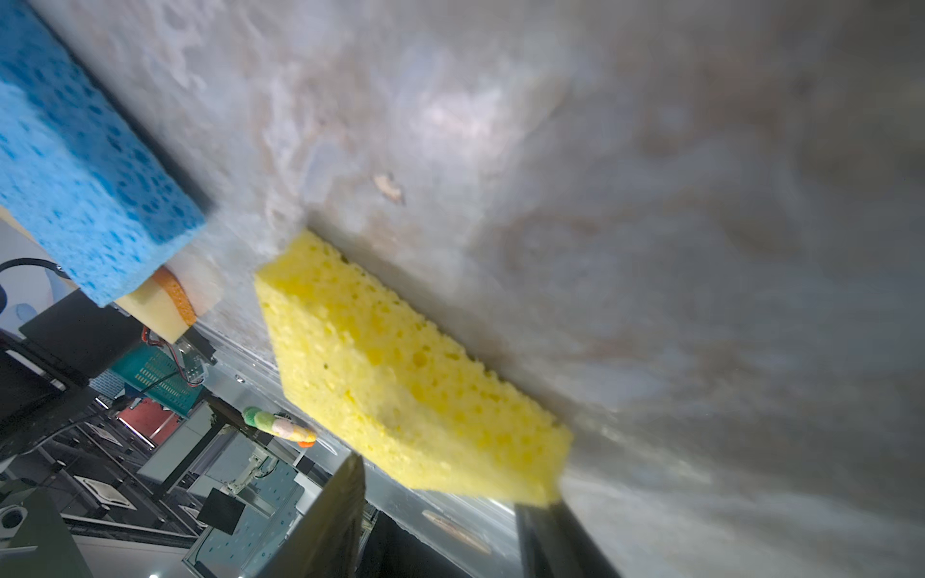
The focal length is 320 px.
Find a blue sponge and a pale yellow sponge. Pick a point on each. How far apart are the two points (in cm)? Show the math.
Blue sponge: at (88, 191), depth ~ 8.0 cm
Pale yellow sponge: at (390, 384), depth ~ 7.0 cm
Offset in the image plane ~ 8.7 cm
Depth offset = 8.0 - 7.0 = 1.0 cm
Distance = sqrt(offset in the image plane**2 + depth offset**2) = sqrt(8.7**2 + 1.0**2) = 8.8 cm
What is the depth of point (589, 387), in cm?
6.4
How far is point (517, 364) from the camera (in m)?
0.071
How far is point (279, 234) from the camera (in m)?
0.085
